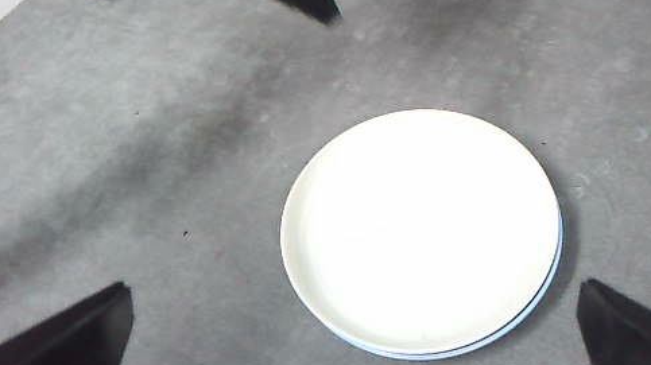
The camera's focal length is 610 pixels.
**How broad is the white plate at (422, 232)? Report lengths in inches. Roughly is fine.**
8 in

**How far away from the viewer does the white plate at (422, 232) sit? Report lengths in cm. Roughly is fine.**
47 cm

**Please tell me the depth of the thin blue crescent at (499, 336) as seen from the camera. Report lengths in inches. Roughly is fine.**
15 in

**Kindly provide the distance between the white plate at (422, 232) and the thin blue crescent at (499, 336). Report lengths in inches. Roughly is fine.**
4 in

